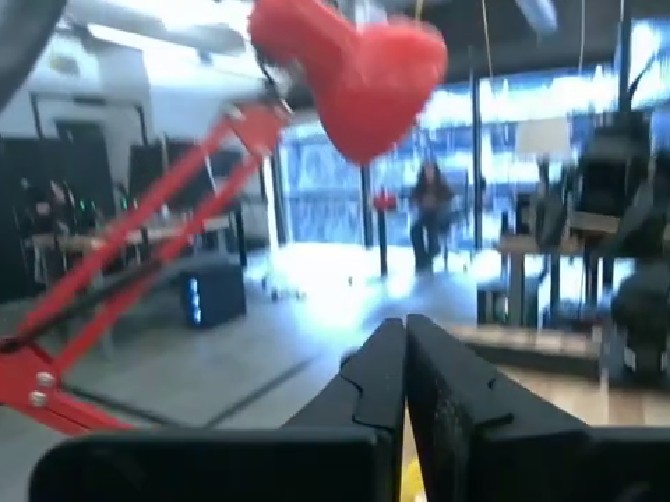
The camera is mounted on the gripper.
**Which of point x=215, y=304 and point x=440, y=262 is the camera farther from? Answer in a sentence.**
Point x=440, y=262 is further.

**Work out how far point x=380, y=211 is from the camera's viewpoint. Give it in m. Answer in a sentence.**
I'd say 4.90 m.

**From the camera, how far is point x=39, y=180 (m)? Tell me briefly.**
Roughly 4.17 m from the viewpoint.

